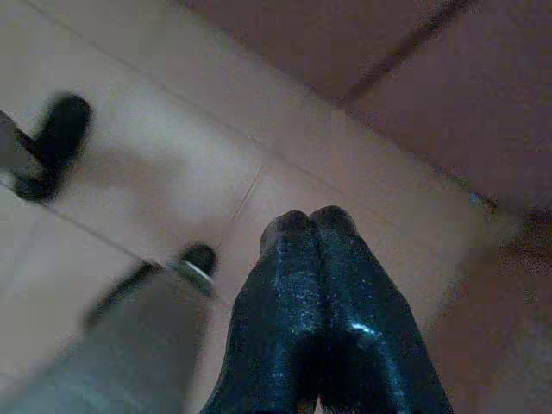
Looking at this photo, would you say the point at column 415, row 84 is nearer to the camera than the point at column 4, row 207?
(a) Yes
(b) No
(a)
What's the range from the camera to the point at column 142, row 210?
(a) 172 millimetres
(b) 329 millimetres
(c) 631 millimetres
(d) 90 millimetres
(c)
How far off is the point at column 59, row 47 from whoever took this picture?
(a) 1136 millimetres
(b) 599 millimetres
(b)
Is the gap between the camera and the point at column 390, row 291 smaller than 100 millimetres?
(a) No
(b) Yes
(b)
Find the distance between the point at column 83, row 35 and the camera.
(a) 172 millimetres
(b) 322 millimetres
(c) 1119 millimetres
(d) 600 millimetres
(d)
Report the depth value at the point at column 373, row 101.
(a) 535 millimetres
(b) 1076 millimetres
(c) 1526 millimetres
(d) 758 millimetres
(a)
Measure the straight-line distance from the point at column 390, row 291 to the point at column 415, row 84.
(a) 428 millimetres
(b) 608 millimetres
(a)
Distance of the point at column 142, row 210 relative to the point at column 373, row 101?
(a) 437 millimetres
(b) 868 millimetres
(a)
